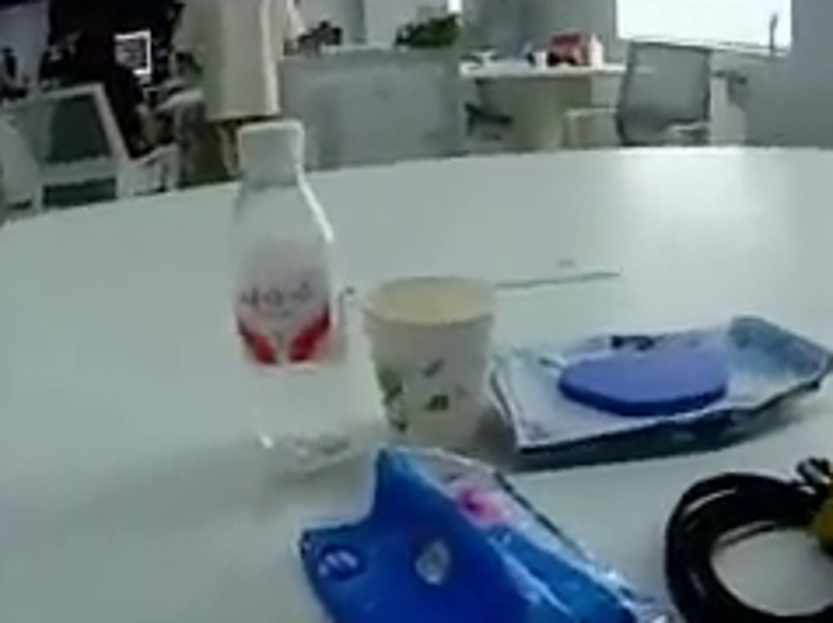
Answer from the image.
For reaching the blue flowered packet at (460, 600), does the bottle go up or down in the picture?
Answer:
Down.
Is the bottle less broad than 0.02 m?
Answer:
No.
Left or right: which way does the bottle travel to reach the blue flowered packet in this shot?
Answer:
Right.
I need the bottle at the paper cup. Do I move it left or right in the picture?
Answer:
Right.
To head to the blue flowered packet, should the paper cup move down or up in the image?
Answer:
Down.
